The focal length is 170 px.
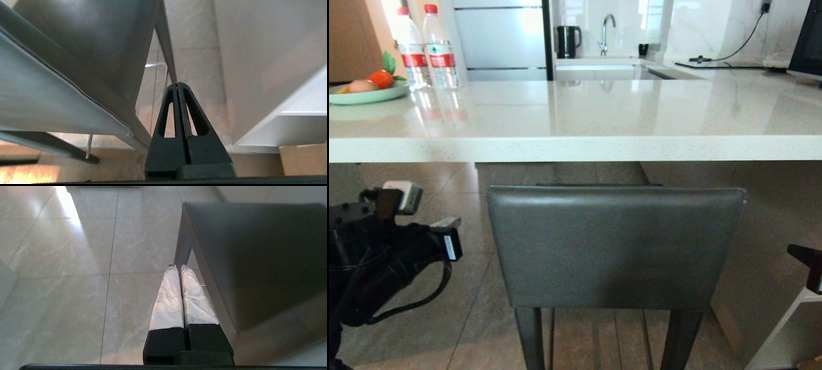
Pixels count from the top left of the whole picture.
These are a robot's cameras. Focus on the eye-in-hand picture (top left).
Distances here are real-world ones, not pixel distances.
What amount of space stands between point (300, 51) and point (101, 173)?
2.813 ft

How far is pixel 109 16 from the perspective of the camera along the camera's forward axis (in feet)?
1.172

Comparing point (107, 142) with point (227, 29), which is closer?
point (227, 29)

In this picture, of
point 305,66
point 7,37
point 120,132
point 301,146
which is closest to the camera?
point 7,37

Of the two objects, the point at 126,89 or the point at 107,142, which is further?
the point at 107,142

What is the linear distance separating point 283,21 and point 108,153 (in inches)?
32.98

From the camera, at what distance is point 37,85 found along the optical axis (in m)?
0.142

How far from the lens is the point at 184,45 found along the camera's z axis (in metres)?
1.089

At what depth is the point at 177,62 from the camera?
1028 millimetres

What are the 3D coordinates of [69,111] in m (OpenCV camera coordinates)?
(-0.114, 0.022, 0.193)

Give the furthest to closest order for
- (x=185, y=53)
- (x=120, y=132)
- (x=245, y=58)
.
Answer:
1. (x=185, y=53)
2. (x=245, y=58)
3. (x=120, y=132)

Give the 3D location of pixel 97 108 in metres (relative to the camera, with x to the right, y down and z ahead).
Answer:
(-0.081, 0.018, 0.194)

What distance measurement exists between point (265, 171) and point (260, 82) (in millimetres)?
539

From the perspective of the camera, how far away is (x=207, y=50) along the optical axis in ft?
3.401

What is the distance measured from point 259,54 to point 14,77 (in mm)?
399

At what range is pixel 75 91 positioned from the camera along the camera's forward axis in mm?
158

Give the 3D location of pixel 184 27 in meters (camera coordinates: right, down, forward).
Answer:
(0.138, -0.464, 1.168)

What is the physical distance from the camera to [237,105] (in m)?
0.535

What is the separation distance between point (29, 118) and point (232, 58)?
580 millimetres

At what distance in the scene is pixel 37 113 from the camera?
0.198 m

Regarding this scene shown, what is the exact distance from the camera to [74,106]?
18.1 cm

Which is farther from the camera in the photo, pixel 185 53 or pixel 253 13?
pixel 185 53

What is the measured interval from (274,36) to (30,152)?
1.166 meters
